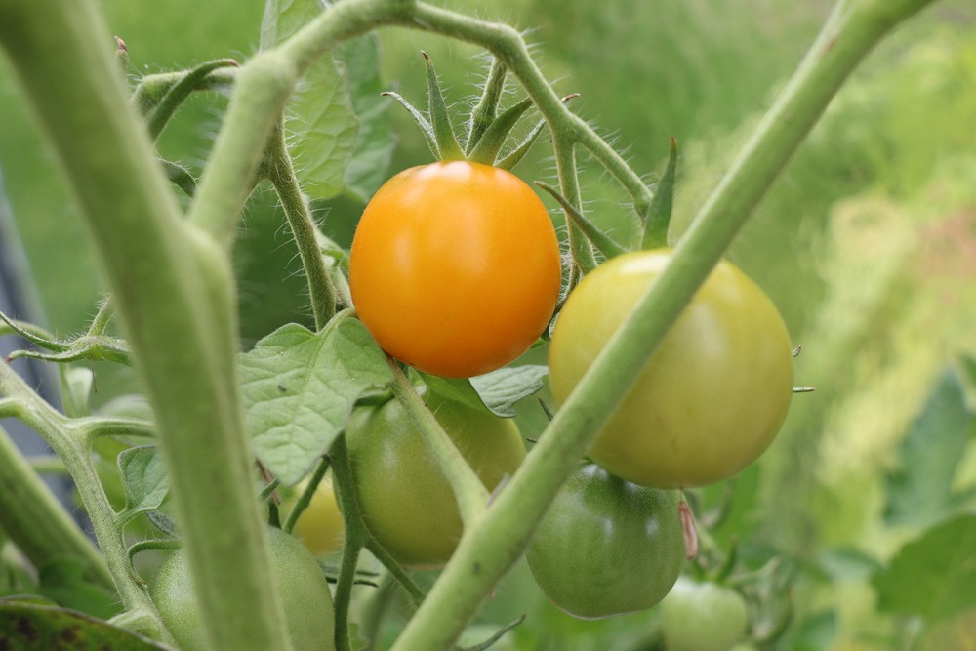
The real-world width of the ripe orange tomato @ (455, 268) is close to 3.2 centimetres.
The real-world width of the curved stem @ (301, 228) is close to 0.4 centimetres.
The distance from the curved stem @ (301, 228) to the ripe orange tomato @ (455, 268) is 2.7 centimetres.
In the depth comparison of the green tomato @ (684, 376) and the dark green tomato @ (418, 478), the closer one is the green tomato.
